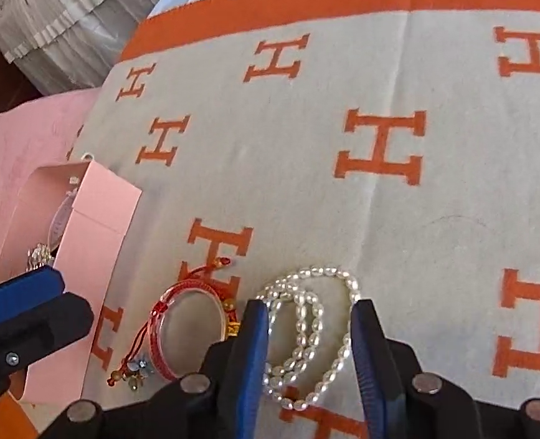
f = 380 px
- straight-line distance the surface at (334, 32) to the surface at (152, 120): 0.163 metres
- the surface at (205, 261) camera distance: 0.215 metres
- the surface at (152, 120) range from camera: 0.304 metres
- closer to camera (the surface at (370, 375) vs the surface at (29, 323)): the surface at (370, 375)
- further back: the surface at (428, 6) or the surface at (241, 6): the surface at (241, 6)
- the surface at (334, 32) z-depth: 0.238 metres
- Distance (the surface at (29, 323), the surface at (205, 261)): 0.112 metres
